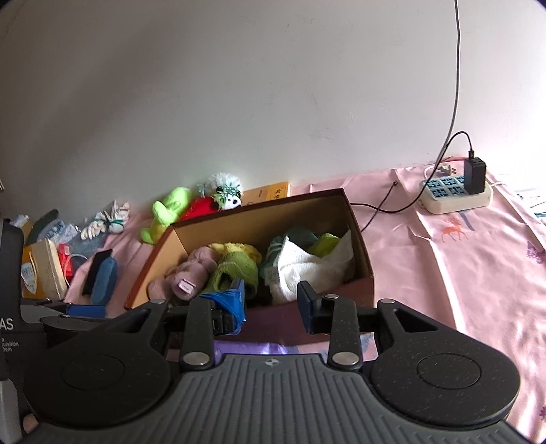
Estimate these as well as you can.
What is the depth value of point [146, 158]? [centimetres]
Maybe 69cm.
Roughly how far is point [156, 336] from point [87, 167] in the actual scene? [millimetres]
942mm or so.
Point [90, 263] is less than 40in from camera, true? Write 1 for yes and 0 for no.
1
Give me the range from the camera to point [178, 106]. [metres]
Roughly 0.60m from the viewpoint.
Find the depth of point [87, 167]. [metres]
About 0.73m.
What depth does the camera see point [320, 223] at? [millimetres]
Approximately 439mm.
